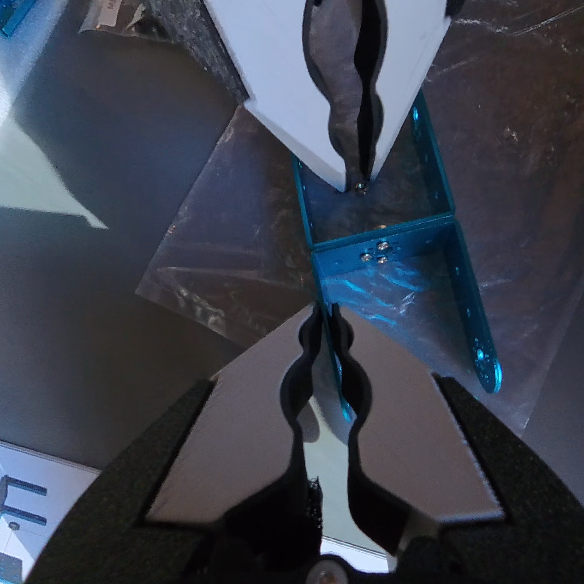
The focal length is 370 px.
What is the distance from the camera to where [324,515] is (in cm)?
13.6

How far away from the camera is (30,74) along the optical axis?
0.24 meters

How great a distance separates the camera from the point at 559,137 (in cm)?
15.9

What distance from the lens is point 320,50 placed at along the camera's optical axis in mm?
200

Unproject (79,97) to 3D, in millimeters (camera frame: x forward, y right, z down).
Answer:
(226, -107, -97)

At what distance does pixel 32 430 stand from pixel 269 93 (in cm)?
17.3

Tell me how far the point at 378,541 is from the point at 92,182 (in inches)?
8.19

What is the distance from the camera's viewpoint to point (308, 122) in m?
0.13

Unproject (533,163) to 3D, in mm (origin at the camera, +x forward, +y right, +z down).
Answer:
(158, 106, -54)

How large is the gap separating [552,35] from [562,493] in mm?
203

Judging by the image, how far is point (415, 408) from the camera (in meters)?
0.08

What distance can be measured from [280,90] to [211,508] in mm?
111

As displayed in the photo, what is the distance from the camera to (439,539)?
53mm

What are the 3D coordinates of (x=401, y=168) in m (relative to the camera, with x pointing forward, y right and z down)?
(0.172, 0.052, -0.053)

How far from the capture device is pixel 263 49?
109mm

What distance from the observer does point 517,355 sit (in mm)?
136
